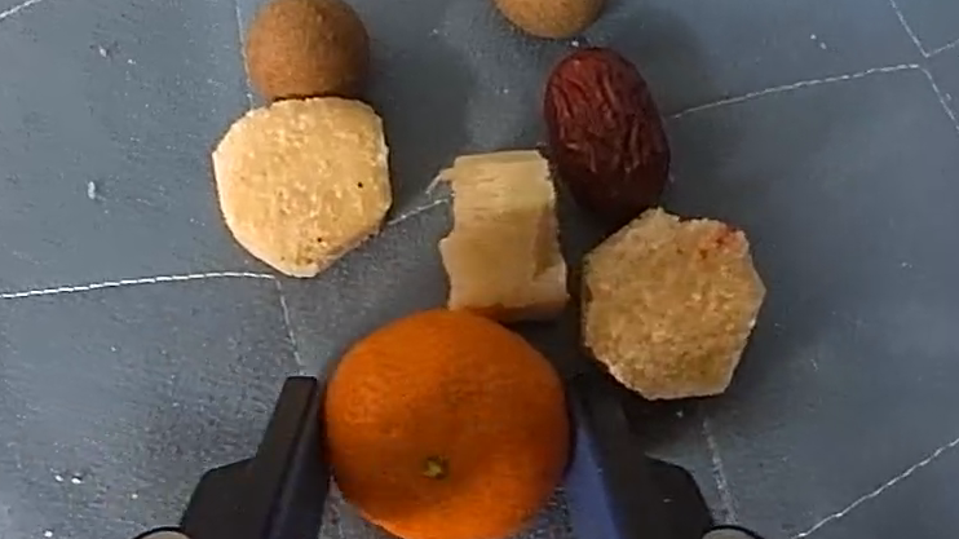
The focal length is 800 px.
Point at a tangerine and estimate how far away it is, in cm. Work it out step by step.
Location: (442, 410)
Edge pixels: (326, 442), (566, 414)
Apparent span = √((566 - 326)² + (442 - 414)²) = 242 px
True span ≈ 3.3 cm
Distance from the camera = focal length × true span / apparent span = 800 × 3.3 / 242 = 10.9 cm
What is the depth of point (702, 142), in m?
0.133
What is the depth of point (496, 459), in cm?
10.1
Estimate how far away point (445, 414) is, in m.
0.102
